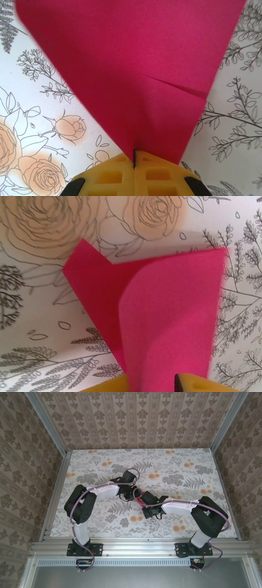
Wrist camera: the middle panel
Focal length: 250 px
hand-frame displacement to the paper near x=164, y=313	Right by 3 millimetres, up by 14 millimetres, forward by 30 millimetres
